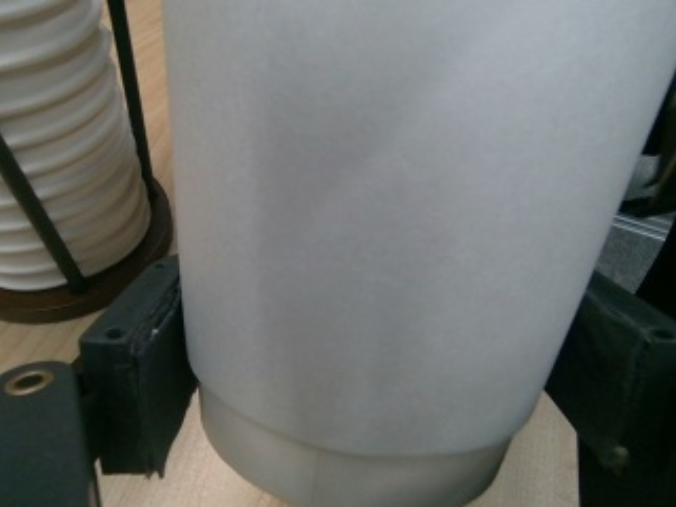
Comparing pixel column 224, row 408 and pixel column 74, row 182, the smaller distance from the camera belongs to pixel column 224, row 408.
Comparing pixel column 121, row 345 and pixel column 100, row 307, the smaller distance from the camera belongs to pixel column 121, row 345.
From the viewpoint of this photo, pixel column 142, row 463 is 7.1cm away.
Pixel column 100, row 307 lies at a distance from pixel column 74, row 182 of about 6.4cm.
